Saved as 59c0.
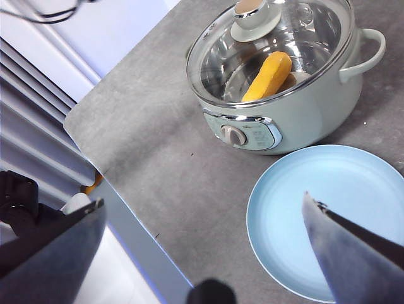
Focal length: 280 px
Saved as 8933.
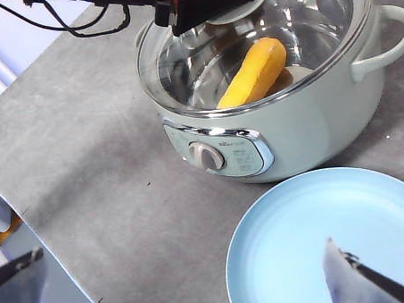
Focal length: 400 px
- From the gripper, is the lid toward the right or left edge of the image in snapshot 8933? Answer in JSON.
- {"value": "right"}
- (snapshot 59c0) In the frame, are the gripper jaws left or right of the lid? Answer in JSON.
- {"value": "left"}
